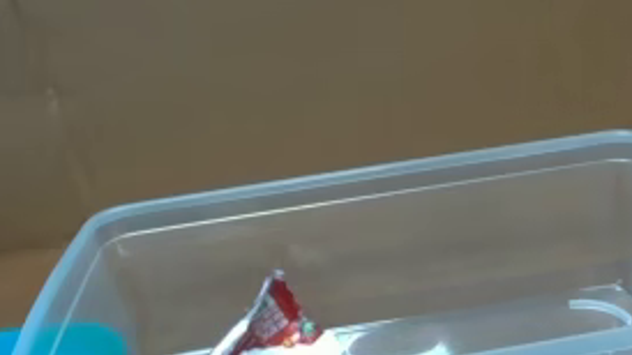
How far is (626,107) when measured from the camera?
0.62m

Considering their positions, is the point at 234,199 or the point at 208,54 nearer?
the point at 234,199

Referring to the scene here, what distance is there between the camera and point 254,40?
0.58 meters

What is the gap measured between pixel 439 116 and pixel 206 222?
0.27 metres

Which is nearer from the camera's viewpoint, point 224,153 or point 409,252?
point 409,252

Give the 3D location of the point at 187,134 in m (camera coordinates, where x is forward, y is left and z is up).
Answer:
(0.607, 0.101, 0.033)

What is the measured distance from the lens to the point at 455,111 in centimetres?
61.2

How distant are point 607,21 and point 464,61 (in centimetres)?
11.8

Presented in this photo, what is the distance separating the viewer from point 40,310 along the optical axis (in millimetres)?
322

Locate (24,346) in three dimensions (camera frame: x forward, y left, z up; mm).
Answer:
(296, 115, -67)

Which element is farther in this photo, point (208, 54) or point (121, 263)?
point (208, 54)

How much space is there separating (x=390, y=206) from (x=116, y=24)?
274 mm

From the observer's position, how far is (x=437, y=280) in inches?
17.36

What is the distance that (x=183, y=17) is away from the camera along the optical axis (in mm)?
572

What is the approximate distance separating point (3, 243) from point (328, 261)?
336mm

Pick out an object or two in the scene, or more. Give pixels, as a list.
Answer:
- clear tub (612,245)

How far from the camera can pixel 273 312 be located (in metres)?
0.38

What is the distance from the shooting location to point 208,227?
41.8 cm
